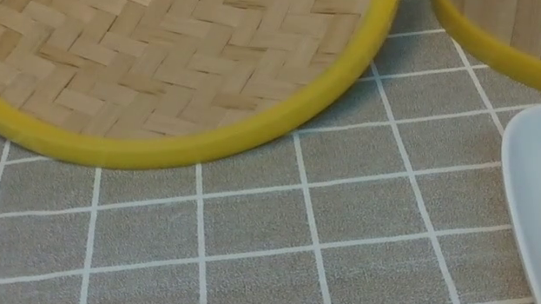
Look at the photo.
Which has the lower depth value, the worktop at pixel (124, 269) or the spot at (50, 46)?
The worktop at pixel (124, 269).
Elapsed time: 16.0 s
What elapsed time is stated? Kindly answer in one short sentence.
The stated elapsed time is 16.0 s.
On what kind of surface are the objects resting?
A grey-brown cloth with white grid lines
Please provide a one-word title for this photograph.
Tabletop
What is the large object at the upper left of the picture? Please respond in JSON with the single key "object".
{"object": "round woven tray with a yellow rim"}
